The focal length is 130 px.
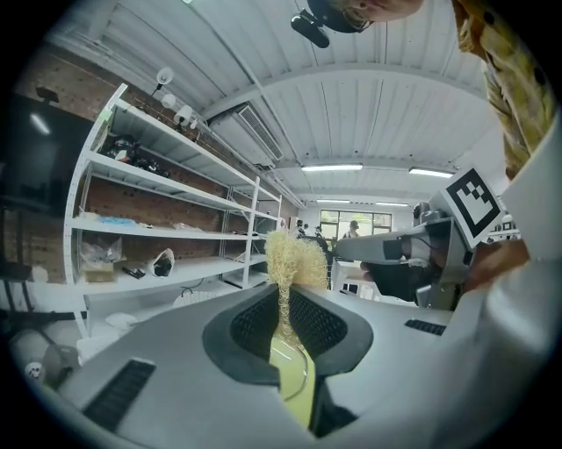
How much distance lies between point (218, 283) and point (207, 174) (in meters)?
1.786

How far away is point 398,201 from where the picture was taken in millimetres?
3806

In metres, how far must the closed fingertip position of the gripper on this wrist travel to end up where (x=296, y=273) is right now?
0.009

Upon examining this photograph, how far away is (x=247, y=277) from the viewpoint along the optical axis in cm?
201.4

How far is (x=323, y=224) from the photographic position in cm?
602.2

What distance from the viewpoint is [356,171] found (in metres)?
3.092

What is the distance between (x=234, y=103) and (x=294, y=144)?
142.5cm

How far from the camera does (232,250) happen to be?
2.588 m

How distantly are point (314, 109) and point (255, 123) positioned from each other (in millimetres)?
893

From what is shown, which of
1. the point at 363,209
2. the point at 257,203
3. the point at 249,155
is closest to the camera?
the point at 249,155

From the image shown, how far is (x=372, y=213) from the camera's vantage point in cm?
539.5

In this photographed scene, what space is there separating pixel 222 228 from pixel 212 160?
1.314 m

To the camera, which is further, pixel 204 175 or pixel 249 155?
pixel 249 155

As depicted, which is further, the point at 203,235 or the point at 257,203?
the point at 257,203

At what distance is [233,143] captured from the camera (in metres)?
2.066

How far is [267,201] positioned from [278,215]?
2.110 ft

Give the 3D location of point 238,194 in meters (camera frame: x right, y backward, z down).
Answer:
(-0.881, -2.635, -0.544)

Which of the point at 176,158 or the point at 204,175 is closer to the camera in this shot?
the point at 176,158

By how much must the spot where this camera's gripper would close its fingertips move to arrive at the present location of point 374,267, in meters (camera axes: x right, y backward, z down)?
(0.110, -0.033, 0.006)

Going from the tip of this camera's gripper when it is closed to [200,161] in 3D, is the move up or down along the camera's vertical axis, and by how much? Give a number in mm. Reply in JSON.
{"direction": "up", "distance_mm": 764}

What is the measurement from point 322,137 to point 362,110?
2.781 feet

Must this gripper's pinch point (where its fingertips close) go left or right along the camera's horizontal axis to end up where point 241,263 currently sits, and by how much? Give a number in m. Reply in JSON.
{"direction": "left", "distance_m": 0.623}

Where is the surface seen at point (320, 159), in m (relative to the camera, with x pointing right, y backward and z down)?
(0.888, -2.801, -1.404)

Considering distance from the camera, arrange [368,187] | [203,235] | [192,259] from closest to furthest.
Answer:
[203,235]
[192,259]
[368,187]

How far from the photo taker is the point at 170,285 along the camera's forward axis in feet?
4.603

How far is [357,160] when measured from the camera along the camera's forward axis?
2.450 meters

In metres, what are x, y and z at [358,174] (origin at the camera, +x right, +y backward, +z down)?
(2.133, -3.239, -1.257)
